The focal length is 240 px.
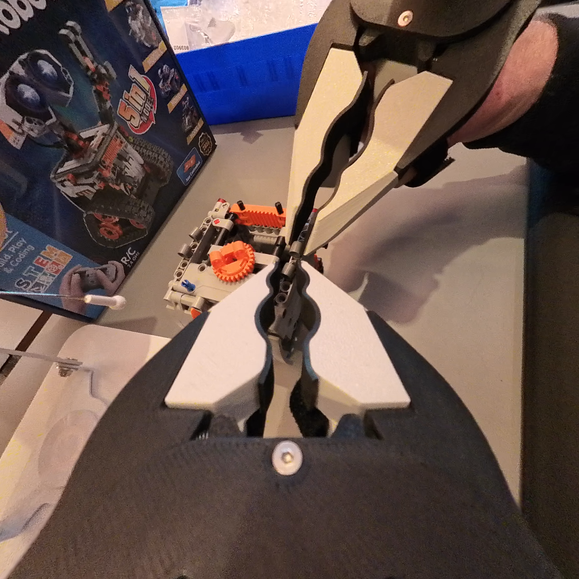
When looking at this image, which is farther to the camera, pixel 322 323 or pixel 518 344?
pixel 518 344

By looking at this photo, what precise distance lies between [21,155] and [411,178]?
12.00 inches

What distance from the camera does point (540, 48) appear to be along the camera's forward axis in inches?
5.38

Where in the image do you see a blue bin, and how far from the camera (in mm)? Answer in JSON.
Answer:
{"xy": [247, 84], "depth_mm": 352}

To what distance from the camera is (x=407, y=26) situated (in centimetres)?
10.8

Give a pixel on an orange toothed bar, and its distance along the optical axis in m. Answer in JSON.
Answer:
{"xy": [260, 216], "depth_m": 0.185}

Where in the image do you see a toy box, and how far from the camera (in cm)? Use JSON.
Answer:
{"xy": [94, 141], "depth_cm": 24.4}

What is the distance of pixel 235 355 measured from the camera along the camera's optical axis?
7.6cm

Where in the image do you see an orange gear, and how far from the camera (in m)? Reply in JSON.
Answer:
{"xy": [232, 260], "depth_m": 0.166}

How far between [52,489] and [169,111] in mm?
416

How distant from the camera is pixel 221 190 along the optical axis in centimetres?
35.0

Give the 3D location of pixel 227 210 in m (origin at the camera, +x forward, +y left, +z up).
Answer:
(0.192, 0.049, 0.062)

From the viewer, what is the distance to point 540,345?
0.581 feet

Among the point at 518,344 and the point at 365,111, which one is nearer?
the point at 365,111

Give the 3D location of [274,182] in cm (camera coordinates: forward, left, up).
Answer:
(33.1, 2.0, 14.5)

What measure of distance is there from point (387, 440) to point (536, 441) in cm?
18.4

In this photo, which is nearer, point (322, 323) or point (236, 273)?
point (322, 323)

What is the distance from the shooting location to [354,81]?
122mm

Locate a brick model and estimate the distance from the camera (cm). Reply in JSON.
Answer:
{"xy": [203, 275], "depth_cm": 16.7}

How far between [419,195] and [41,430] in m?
0.470

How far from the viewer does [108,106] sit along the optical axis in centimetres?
24.5

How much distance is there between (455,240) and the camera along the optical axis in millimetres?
240
